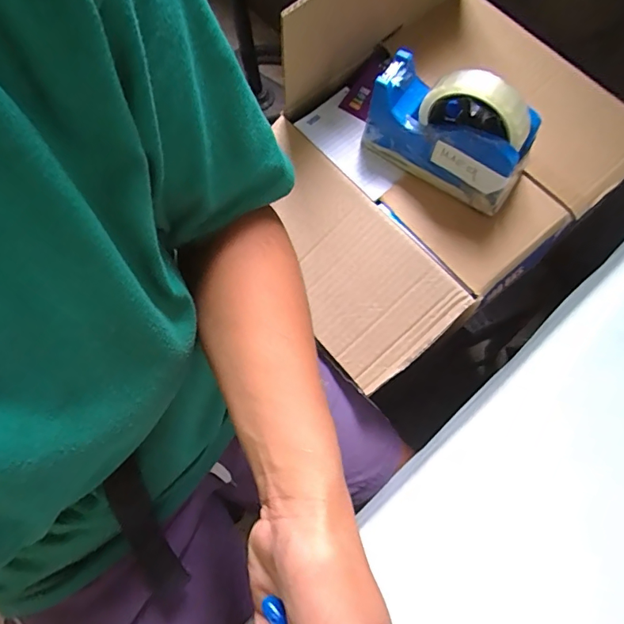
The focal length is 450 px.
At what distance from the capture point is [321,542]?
191mm

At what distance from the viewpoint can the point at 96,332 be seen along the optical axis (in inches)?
7.87

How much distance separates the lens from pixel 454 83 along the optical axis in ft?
1.252

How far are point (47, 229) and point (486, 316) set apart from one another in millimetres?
684

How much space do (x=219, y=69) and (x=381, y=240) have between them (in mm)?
276

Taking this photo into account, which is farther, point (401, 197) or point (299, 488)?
point (401, 197)

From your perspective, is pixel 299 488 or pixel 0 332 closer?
pixel 0 332

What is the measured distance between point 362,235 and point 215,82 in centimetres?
26.9

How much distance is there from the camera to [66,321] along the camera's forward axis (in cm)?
18.8

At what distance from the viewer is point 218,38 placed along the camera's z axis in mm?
219

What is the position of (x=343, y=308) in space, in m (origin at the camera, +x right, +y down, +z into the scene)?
(0.033, -0.004, 0.471)

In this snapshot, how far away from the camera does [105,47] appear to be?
154 millimetres

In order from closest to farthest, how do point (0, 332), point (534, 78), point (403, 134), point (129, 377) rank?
point (0, 332), point (129, 377), point (403, 134), point (534, 78)

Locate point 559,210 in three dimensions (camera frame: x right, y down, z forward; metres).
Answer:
(0.253, -0.104, 0.460)

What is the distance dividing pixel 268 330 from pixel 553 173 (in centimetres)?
36.9

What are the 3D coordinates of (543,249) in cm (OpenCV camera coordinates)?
(24.4, -6.6, 47.4)

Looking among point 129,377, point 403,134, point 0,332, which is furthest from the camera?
point 403,134

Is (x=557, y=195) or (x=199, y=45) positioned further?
(x=557, y=195)

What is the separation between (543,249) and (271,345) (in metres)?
0.355

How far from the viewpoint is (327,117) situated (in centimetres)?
51.7

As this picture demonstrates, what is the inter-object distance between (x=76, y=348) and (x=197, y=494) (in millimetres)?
237

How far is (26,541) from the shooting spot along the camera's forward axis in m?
0.230

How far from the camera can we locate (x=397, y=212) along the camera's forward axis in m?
0.477
